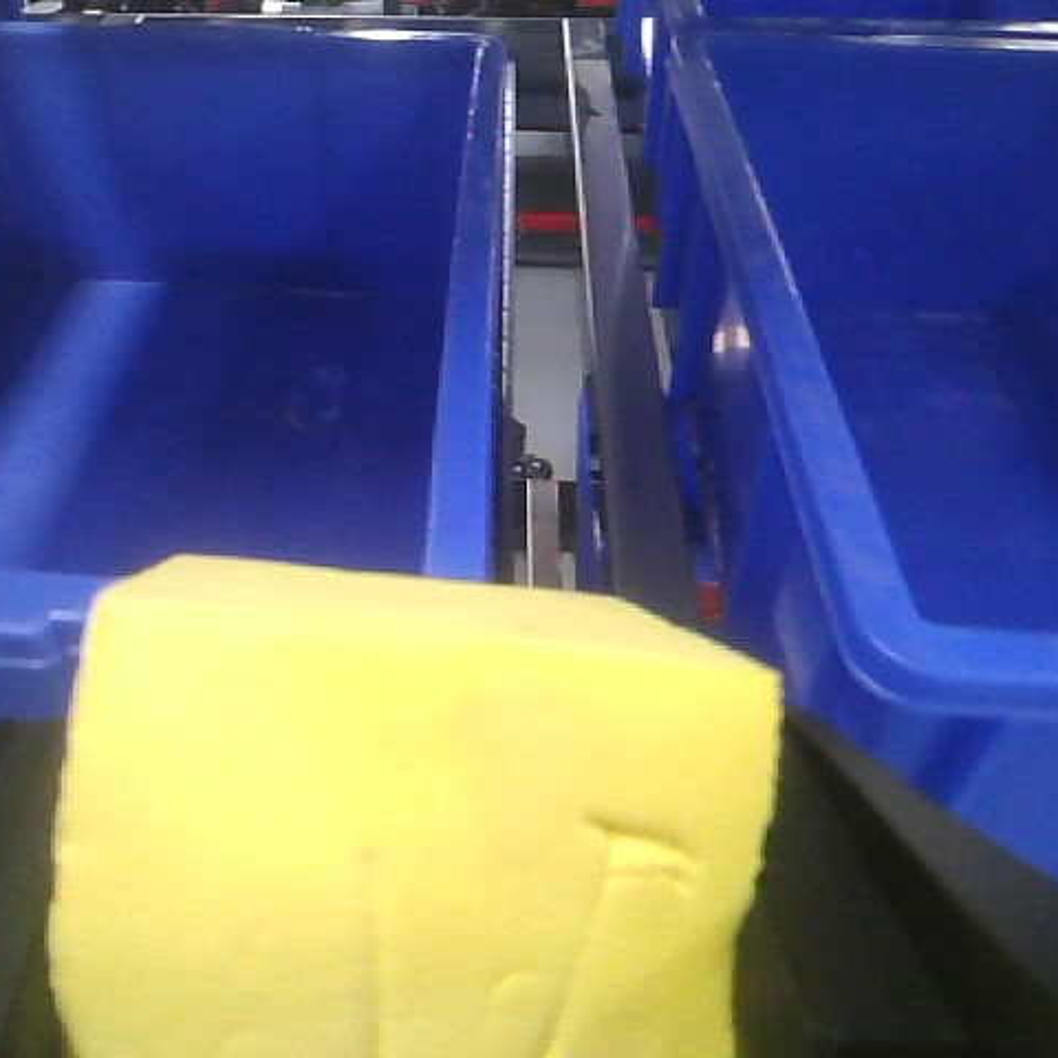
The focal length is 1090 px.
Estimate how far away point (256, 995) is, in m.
0.079
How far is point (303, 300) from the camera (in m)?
0.732
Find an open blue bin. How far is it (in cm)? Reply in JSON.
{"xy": [201, 375], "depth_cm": 66.6}
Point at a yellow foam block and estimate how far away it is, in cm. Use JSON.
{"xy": [408, 818], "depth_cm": 7.8}
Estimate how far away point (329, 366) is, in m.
0.672
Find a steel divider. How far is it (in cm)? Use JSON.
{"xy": [629, 441], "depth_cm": 56.1}
